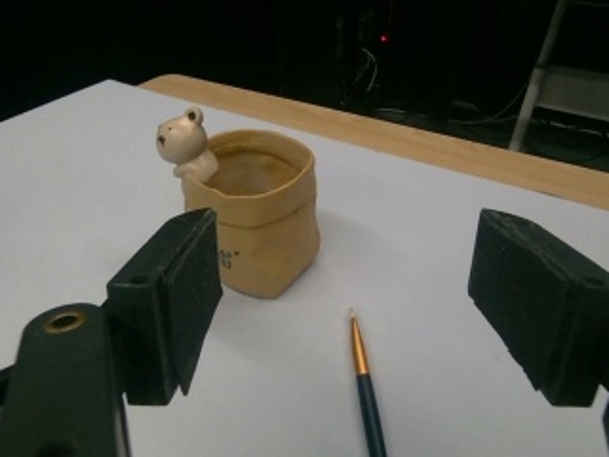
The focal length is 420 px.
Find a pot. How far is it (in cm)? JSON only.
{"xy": [257, 216], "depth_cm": 21.0}
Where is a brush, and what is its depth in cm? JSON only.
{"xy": [366, 379], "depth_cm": 20.3}
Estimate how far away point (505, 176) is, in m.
0.385
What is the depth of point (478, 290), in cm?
9.9
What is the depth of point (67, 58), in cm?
84.7
